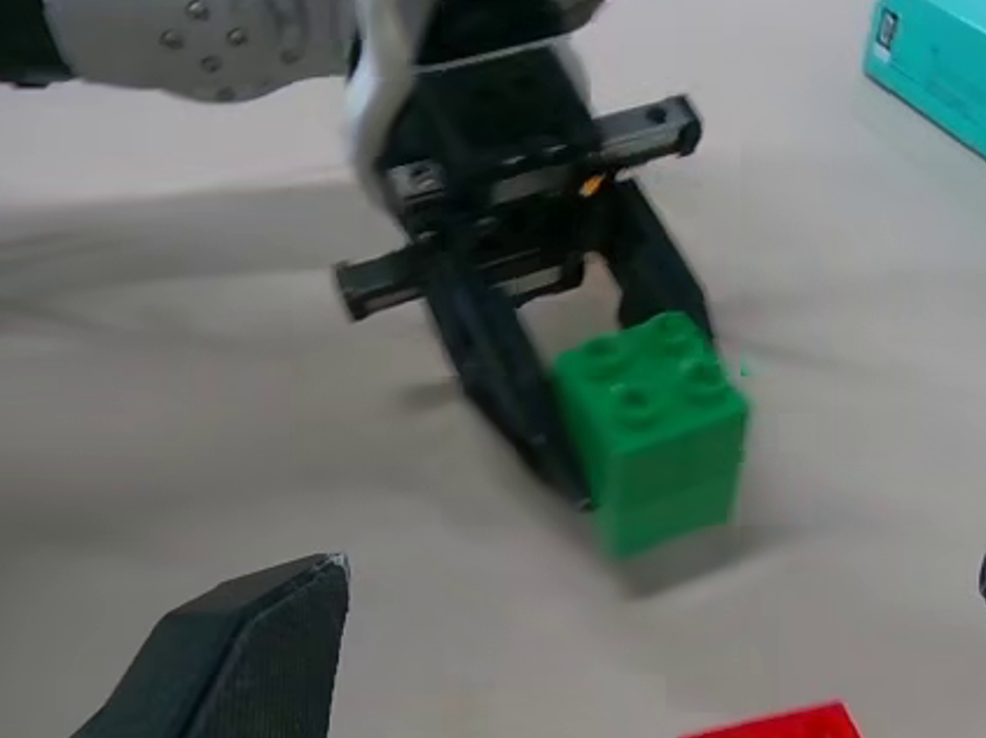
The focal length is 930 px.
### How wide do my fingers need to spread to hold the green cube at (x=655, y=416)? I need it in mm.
36 mm

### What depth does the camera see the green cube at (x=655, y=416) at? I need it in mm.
188 mm

